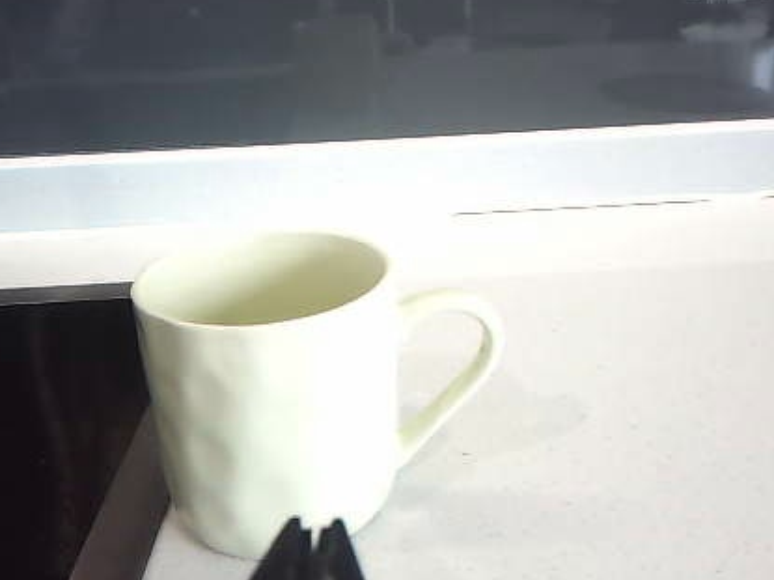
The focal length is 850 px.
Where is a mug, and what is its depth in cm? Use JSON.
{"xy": [273, 334], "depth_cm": 25.5}
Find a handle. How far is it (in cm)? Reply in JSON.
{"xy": [418, 306], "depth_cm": 30.0}
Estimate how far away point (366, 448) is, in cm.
28.9
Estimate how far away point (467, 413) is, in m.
0.371
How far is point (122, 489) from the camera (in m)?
0.326
